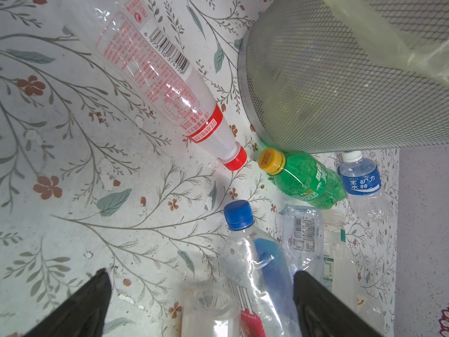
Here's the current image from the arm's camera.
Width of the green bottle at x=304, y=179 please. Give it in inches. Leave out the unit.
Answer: 2.3
